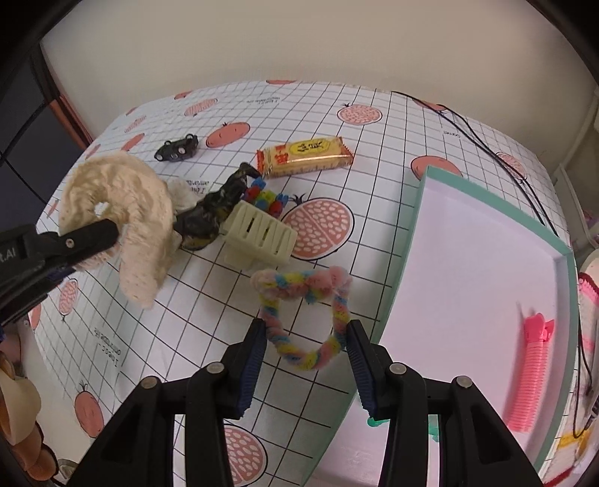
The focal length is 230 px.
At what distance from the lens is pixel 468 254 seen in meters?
0.178

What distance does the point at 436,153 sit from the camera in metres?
0.242

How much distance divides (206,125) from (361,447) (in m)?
0.470

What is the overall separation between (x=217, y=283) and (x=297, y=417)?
0.429 ft

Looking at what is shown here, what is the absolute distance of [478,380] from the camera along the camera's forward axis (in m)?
0.132

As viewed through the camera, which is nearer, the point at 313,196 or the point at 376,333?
the point at 376,333

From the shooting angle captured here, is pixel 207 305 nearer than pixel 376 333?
No

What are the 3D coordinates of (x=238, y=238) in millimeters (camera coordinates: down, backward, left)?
(-17, -150, 44)

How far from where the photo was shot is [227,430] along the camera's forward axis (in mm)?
139

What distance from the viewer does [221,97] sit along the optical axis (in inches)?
14.57

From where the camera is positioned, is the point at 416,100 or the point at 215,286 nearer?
the point at 215,286

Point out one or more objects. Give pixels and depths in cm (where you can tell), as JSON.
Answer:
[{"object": "pink comb", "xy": [528, 375]}, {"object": "coloured blocks", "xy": [264, 197], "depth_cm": 18.8}, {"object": "teal-rimmed tray", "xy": [419, 210]}, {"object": "cream basket", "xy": [262, 236], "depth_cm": 16.0}]

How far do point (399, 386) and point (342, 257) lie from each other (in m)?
0.134

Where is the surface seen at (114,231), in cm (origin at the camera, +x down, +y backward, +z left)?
(-1.7, -9.1, 10.1)

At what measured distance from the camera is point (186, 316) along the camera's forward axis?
18.3 cm

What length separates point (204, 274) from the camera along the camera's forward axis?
0.199 metres

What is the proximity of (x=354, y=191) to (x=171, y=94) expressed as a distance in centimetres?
65.6

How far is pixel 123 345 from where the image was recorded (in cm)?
17.3
